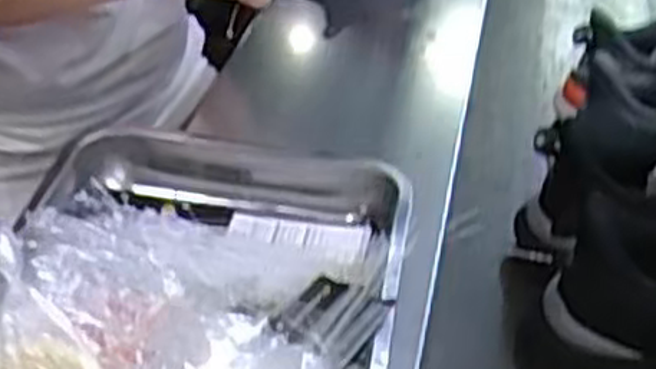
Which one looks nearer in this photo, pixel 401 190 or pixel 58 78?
pixel 401 190

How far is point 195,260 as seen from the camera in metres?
0.698

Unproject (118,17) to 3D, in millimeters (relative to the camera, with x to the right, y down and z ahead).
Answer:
(-187, -148, 926)

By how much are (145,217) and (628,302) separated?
0.330 m

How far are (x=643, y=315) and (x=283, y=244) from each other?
0.249 meters

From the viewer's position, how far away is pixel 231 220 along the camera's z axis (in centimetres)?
75.7

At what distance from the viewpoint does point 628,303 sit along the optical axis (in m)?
0.663

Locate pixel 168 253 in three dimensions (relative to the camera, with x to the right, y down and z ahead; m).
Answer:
(-0.107, 0.046, 0.696)

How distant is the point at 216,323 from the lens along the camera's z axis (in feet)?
1.984

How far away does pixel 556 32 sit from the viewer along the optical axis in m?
1.142

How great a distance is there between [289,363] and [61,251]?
0.188 meters

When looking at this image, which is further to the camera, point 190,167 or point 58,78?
point 58,78

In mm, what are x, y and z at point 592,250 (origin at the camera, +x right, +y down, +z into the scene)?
(173, 43, 678)

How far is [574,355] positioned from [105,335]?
304mm

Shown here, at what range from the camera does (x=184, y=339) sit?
597mm

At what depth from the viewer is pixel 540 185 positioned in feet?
2.591

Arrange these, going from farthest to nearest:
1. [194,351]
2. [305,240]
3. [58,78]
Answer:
[58,78], [305,240], [194,351]

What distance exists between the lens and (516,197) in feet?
2.646

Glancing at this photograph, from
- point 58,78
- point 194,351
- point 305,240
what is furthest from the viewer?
point 58,78

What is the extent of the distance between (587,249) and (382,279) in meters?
0.140

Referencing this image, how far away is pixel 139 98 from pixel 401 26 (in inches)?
11.22

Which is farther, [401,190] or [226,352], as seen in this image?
[401,190]

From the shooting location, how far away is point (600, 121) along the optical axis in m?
0.809
